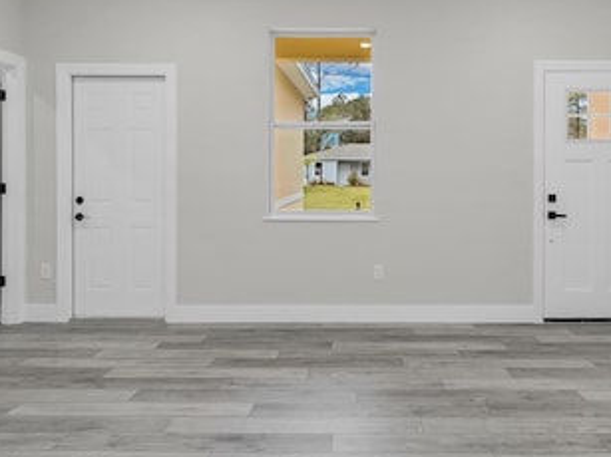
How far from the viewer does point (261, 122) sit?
4.92m

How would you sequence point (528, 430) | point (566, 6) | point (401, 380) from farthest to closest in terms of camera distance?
1. point (566, 6)
2. point (401, 380)
3. point (528, 430)

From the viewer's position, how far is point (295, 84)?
5.14 metres

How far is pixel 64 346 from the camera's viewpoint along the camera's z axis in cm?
451

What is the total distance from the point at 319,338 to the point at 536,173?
215 centimetres

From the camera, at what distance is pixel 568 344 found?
417 centimetres

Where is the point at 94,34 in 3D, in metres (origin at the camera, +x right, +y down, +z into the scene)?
(-1.68, -1.58, 4.98)

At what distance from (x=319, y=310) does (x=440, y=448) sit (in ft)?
7.81

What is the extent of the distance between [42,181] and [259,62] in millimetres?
2003

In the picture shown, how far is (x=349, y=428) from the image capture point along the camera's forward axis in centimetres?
290

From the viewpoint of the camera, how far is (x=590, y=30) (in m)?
4.54

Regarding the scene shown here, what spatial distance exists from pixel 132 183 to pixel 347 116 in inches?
72.7

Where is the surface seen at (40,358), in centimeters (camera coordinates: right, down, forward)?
(-169, 82, 424)

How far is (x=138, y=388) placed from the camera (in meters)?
3.59

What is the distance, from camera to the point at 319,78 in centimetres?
502

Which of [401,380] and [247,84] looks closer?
[401,380]

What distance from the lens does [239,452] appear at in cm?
271

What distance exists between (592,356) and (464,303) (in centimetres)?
116

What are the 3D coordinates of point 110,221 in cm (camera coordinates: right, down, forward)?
(-157, -8, 518)

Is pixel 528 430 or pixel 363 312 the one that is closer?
pixel 528 430

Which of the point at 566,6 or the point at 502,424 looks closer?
the point at 502,424

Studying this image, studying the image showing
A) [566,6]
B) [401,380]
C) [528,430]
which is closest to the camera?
[528,430]

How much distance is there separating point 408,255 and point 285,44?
6.64 feet
